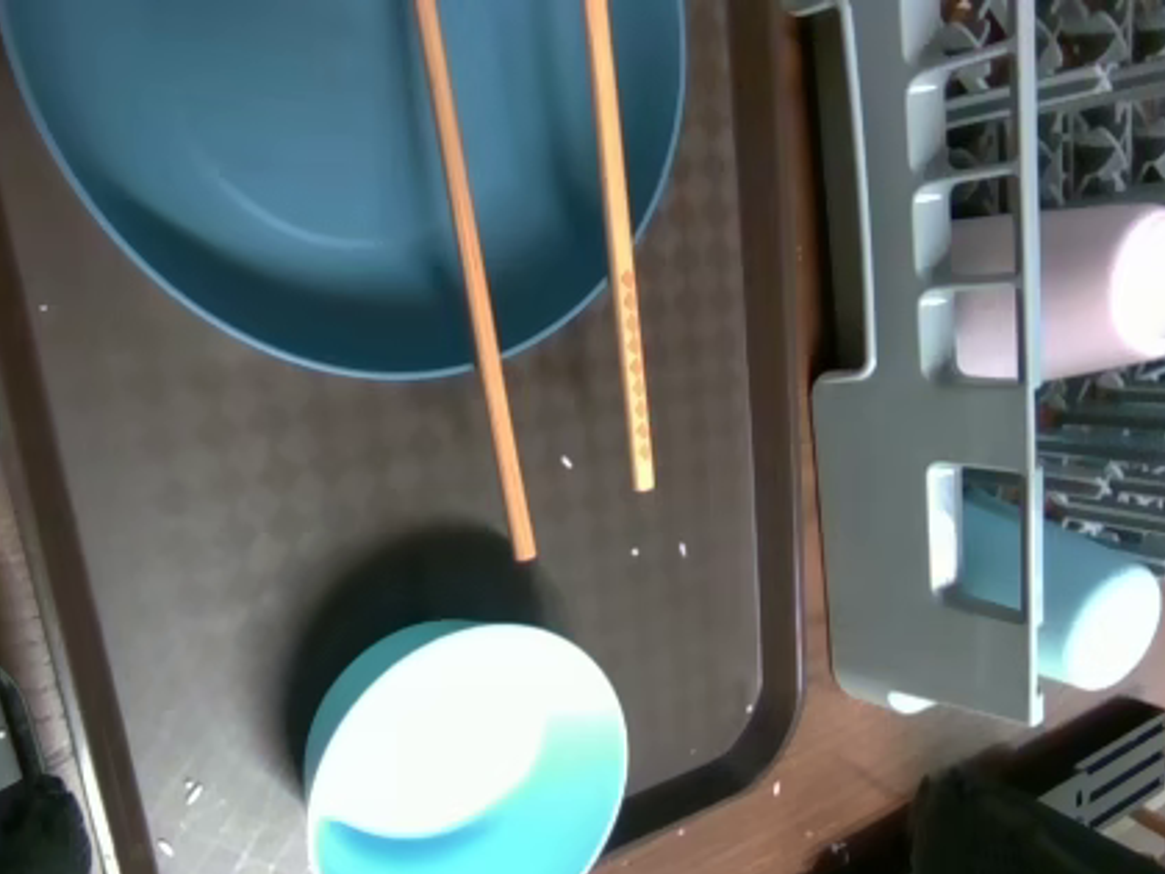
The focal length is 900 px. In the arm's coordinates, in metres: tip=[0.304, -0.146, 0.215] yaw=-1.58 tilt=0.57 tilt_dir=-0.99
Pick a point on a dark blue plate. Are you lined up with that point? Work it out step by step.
Dark blue plate: pixel (228, 112)
Where the gripper would land: (162, 512)
Gap right in the picture: about 0.023 m
Gap up in the picture: about 0.123 m
Picture right, in the arm's axes = (cos(yaw), sin(yaw)) = (cos(-1.58), sin(-1.58)) = (-0.009, -1.000)
Picture up, in the arm's axes = (-sin(yaw), cos(yaw)) = (1.000, -0.009)
Move = gap right * picture right + gap up * picture up = 0.023 * (-0.009, -1.000) + 0.123 * (1.000, -0.009) = (0.123, -0.024) m
Goal = tip + move = (0.304, -0.146) + (0.123, -0.024) = (0.427, -0.170) m
Distance to move = sqrt(0.123^2 + (-0.024)^2) = 0.125 m
Lined up (within 0.02 m)? 0.125 >= 0.02, so no
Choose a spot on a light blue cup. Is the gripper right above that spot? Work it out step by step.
Light blue cup: pixel (470, 725)
Where the gripper would land: (162, 512)
Gap right in the picture: about 0.108 m
Gap up in the picture: about -0.089 m
Picture right, in the arm's axes = (cos(yaw), sin(yaw)) = (cos(-1.58), sin(-1.58)) = (-0.009, -1.000)
Picture up, in the arm's axes = (-sin(yaw), cos(yaw)) = (1.000, -0.009)
Move = gap right * picture right + gap up * picture up = 0.108 * (-0.009, -1.000) + (-0.089) * (1.000, -0.009) = (-0.090, -0.107) m
Goal = tip + move = (0.304, -0.146) + (-0.090, -0.107) = (0.214, -0.253) m
Distance to move = sqrt((-0.090)^2 + (-0.107)^2) = 0.140 m
Lined up (within 0.02 m)? 0.140 >= 0.02, so no
